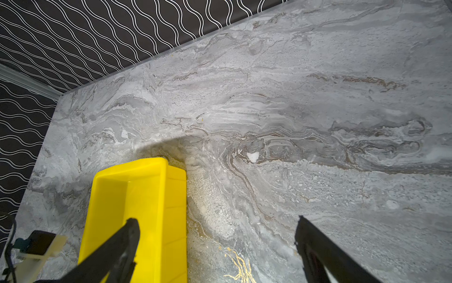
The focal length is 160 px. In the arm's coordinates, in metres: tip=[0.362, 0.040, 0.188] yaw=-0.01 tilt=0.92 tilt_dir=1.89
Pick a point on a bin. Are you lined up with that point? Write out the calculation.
Bin: at (136, 208)
Going straight down, the gripper lands at: (261, 213)
Error right in the picture ≈ -0.264 m
Error up in the picture ≈ 0.008 m
Picture right, in the arm's axes = (cos(yaw), sin(yaw)) = (cos(-0.01), sin(-0.01)) = (1.000, -0.010)
Picture up, in the arm's axes = (-sin(yaw), cos(yaw)) = (0.010, 1.000)
Move = error right × picture right + error up × picture up = -0.264 × (1.000, -0.010) + 0.008 × (0.010, 1.000) = (-0.264, 0.011) m
Target = tip + move = (0.362, 0.040) + (-0.264, 0.011) = (0.098, 0.051) m
Distance to move = √((-0.264)² + 0.011²) = 0.264 m
Lined up (within 0.02 m)? 0.264 ≥ 0.02, so no
